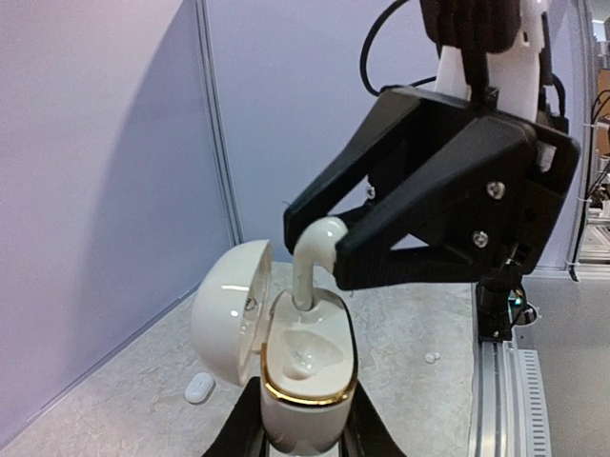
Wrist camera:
depth to pixel x=155, y=399 (cm)	49.0
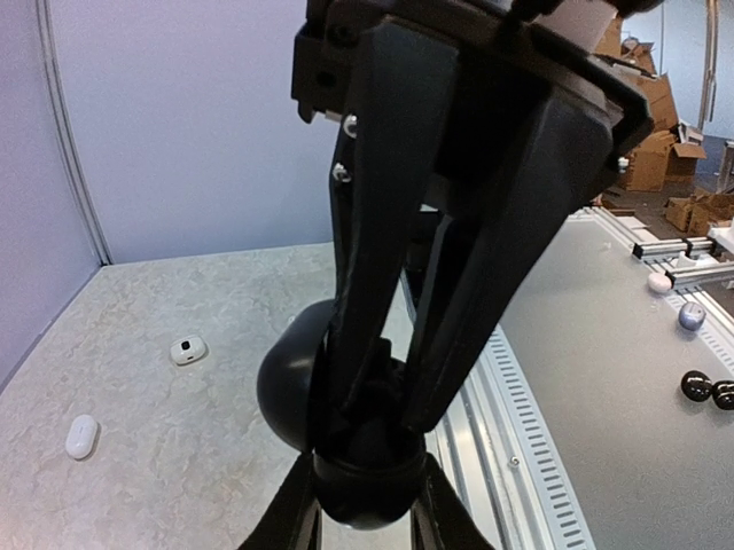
depth to pixel x=290, y=199 (cm)	83.2
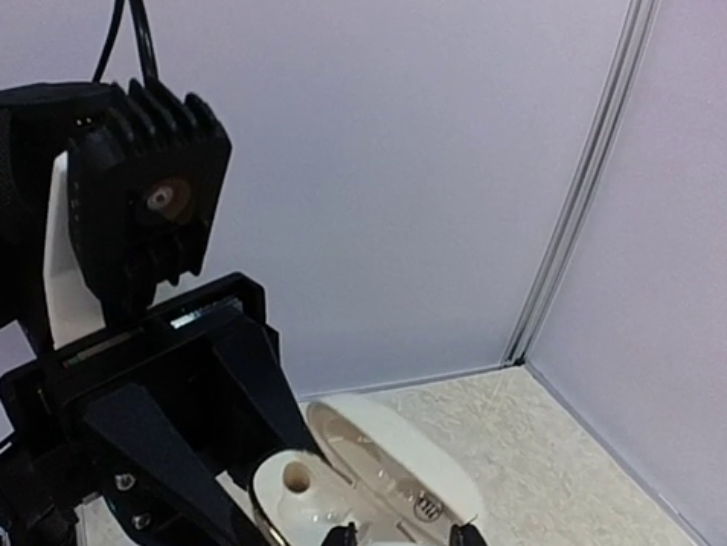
depth to pixel x=531, y=105 (cm)	66.8
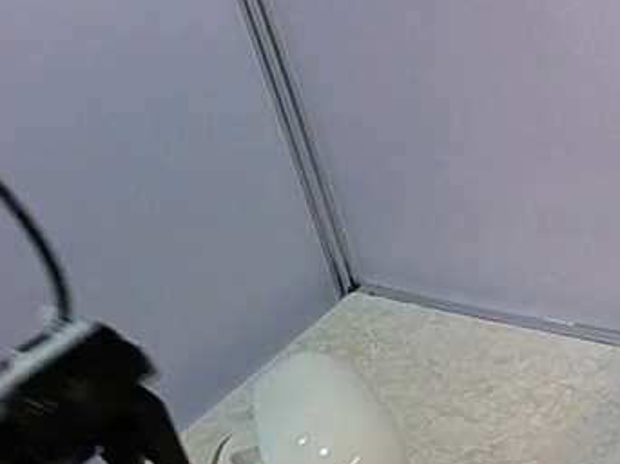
depth to pixel x=425, y=350 (cm)	81.1
